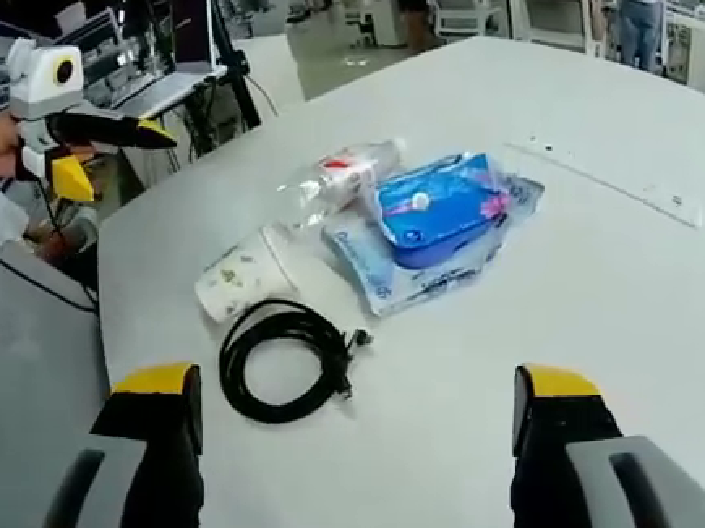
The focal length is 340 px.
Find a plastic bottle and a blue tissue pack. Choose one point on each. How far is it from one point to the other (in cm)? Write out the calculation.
Plastic bottle: pixel (326, 185), depth ~ 36.9 cm
Blue tissue pack: pixel (467, 235), depth ~ 31.1 cm
Offset in the image plane ~ 14.6 cm
Depth offset = 36.9 - 31.1 = 5.8 cm
Total distance = sqrt(offset in the image plane**2 + depth offset**2) = sqrt(14.6**2 + 5.8**2) = 15.7 cm
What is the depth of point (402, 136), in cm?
51.0
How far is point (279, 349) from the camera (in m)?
0.27
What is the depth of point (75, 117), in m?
0.26
